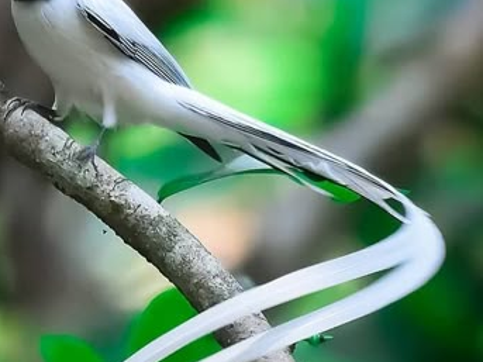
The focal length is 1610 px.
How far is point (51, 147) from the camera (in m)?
0.605
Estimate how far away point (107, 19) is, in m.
0.659
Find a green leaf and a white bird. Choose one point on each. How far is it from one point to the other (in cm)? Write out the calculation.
Green leaf: at (248, 169), depth ≈ 63.6 cm
White bird: at (164, 95), depth ≈ 66.0 cm
Offset across the image ≈ 4.5 cm
Depth offset = 66.0 - 63.6 = 2.4 cm
Total distance = √(offset across the image² + depth offset²) = √(4.5² + 2.4²) = 5.1 cm
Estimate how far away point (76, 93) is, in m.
0.670
